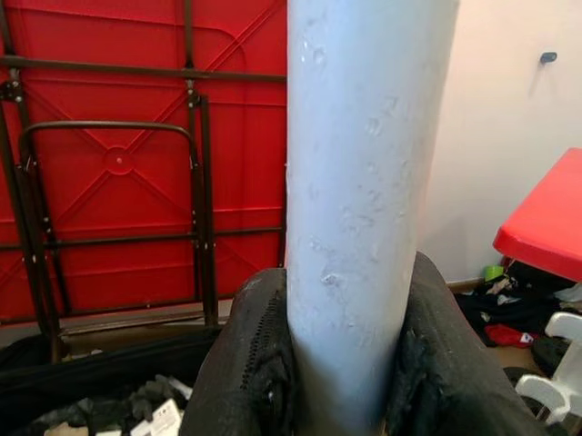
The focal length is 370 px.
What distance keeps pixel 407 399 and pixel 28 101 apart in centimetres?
95.3

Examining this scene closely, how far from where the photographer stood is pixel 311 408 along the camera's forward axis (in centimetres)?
6.9

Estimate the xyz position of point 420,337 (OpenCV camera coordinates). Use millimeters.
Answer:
(22, 21, 63)

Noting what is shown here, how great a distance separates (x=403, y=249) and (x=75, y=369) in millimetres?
875

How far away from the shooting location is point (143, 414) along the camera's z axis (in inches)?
29.66

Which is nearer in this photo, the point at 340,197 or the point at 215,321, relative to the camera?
the point at 340,197

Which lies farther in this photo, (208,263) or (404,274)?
(208,263)

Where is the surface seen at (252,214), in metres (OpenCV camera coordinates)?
(-0.113, 0.003, 1.040)

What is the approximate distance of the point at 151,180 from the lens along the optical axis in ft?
2.99

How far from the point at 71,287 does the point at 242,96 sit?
25.83 inches

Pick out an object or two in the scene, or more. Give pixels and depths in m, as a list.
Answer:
- pale pole [364, 182]: 0.057 m

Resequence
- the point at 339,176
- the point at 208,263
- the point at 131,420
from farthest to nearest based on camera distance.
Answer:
the point at 208,263
the point at 131,420
the point at 339,176

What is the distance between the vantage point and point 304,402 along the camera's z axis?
7.0 centimetres

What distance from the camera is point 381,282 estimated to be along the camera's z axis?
6.1 centimetres

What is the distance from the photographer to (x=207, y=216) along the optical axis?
3.071 feet

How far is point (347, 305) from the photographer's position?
62 millimetres

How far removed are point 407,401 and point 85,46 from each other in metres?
0.93

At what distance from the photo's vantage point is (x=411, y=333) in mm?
65
